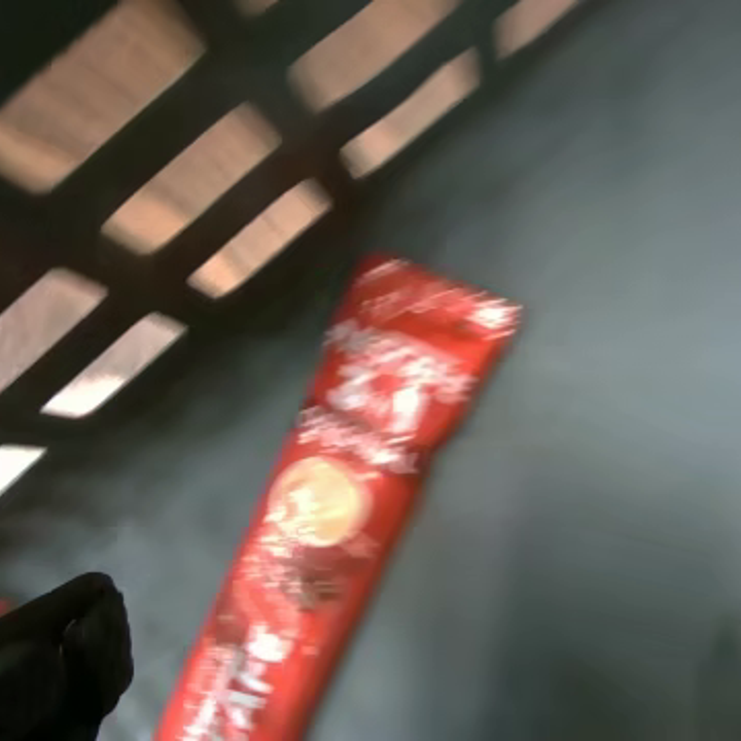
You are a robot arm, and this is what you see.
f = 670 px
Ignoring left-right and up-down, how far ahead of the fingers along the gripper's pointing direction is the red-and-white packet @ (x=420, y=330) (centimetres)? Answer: Roughly 6 cm
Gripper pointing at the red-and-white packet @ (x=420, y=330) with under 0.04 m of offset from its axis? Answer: Yes
